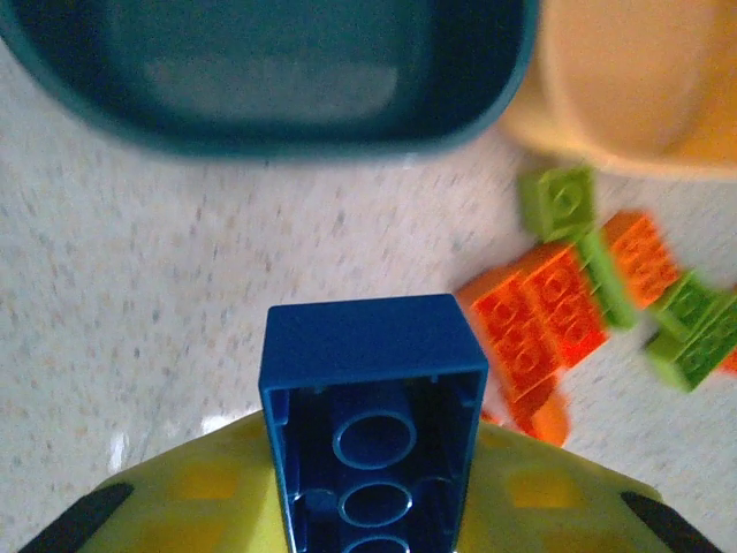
Input: Estimate the distance from the camera to point (x=272, y=138). (Unit: cm) Leave out the unit.
Output: 19.4
Input: How far into the scene is point (x=195, y=309), counting from the camera, in cm? Leave out the unit.
Output: 20.4
Input: How much distance separates the camera from point (x=323, y=274), in cm? Leave out the unit.
Output: 21.8
Input: From where this photo was taken, how far away is point (x=169, y=427), in cm? Leave out the unit.
Output: 21.1
Input: Okay, point (x=561, y=125) versus point (x=696, y=137): which one's closer to the camera?
Output: point (x=561, y=125)
Input: How much distance separates the camera from point (x=697, y=461), in cm? Leave out the unit.
Output: 32.7
Input: Estimate the real-world distance between point (x=169, y=427) and point (x=195, y=309). (Unit: cm) Leave out the unit.
Output: 5.9
